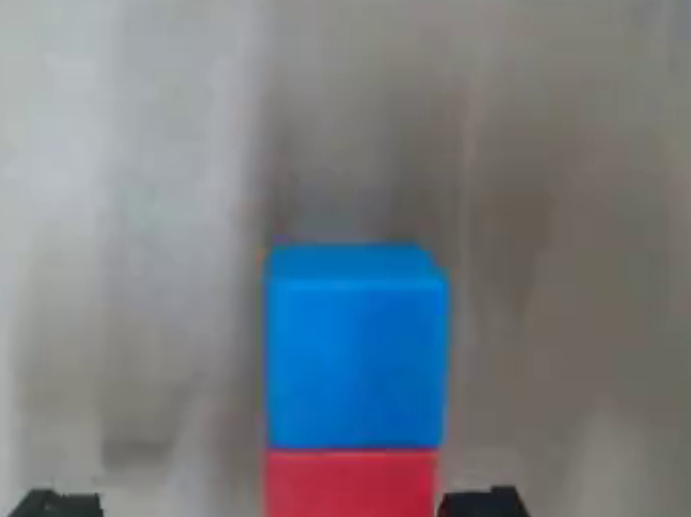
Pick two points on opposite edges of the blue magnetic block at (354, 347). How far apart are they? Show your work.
Real span: about 3.5 cm
Edge pixels: (267, 347), (447, 347)
Apparent span = 447 - 267 = 180 px
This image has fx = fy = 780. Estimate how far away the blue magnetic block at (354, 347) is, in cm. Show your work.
Depth = focal length * real span / apparent span = 780 * 3.5 / 180 = 15.2 cm
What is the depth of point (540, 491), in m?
0.199
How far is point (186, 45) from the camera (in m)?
0.175
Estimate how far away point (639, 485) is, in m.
0.200
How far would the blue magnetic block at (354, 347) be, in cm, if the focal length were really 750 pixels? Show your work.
Depth = focal length * real span / apparent span = 750 * 3.5 / 180 = 14.6 cm
